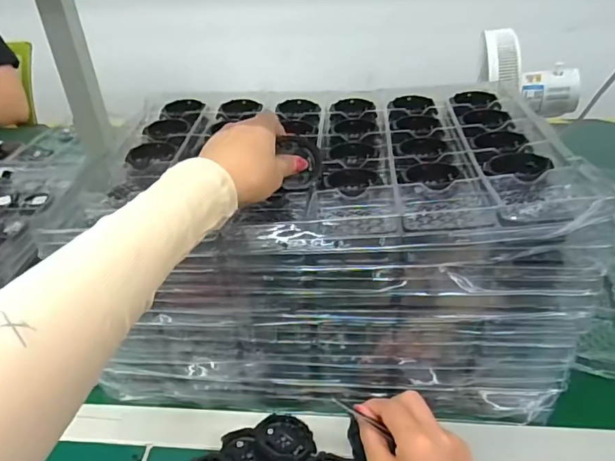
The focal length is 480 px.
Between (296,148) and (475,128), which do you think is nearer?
(296,148)

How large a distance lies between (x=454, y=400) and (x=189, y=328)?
0.252 meters

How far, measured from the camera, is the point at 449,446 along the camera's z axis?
1.154 feet

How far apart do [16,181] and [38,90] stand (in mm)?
856

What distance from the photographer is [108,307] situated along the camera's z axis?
0.230 meters

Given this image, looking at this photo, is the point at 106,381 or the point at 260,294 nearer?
the point at 260,294

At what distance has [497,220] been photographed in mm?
350

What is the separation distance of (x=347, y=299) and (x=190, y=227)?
0.167m

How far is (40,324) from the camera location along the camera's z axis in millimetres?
201

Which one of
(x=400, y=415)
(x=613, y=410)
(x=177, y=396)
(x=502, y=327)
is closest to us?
(x=400, y=415)

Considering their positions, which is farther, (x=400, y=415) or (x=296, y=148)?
(x=296, y=148)

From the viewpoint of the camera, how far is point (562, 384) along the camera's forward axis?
1.397 feet

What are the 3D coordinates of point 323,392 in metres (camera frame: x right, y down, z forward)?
(0.015, 0.158, 0.471)

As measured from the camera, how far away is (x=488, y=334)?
0.405m

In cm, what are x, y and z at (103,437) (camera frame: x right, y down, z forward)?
(-19.0, 19.2, 44.6)

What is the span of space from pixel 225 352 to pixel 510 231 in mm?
265

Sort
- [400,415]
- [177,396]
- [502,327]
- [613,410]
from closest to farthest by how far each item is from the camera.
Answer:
[400,415] → [502,327] → [177,396] → [613,410]

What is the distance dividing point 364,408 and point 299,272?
126 mm

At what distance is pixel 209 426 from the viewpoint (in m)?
0.444

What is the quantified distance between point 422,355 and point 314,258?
14.5 centimetres

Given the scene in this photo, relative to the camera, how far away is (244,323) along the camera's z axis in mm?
421

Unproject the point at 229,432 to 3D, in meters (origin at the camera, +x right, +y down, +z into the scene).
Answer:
(-0.070, 0.182, 0.433)

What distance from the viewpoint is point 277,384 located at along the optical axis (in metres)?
0.470
